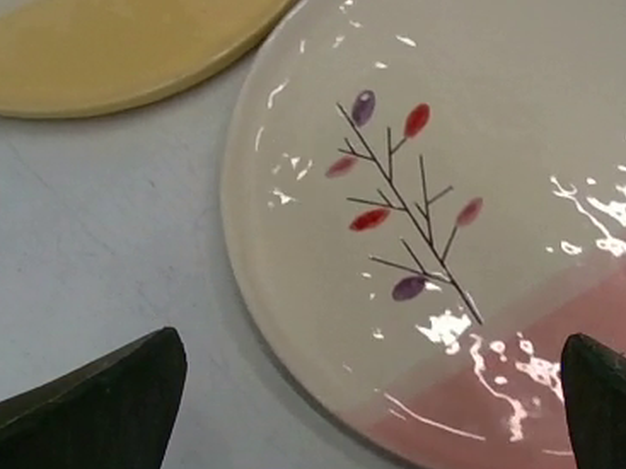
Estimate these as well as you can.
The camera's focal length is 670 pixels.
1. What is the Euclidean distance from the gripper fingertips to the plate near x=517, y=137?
0.126 m.
